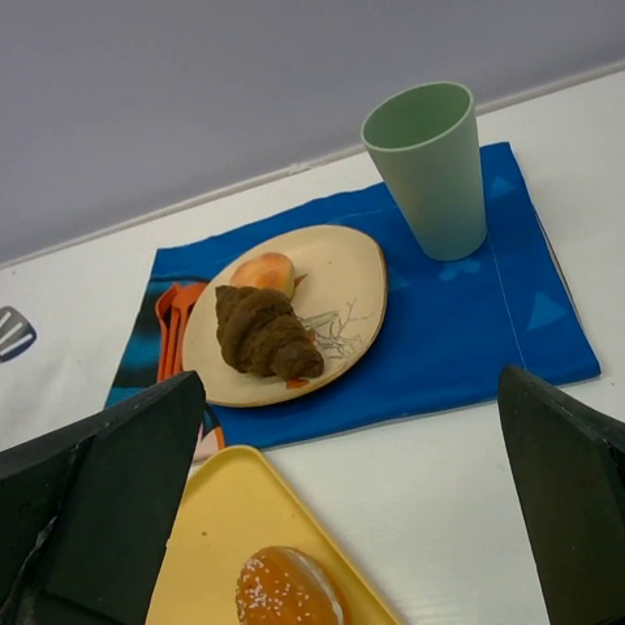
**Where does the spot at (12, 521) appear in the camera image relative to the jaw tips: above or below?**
below

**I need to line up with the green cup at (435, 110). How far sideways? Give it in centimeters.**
6.1 cm right

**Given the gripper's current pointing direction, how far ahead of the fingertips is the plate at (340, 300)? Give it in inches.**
8.7 in

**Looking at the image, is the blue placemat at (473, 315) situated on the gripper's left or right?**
right

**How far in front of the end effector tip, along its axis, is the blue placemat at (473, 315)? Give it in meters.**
0.176 m

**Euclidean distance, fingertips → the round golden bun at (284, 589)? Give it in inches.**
7.2 in

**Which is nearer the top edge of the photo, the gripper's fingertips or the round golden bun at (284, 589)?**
the gripper's fingertips

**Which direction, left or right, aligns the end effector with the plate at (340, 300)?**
left

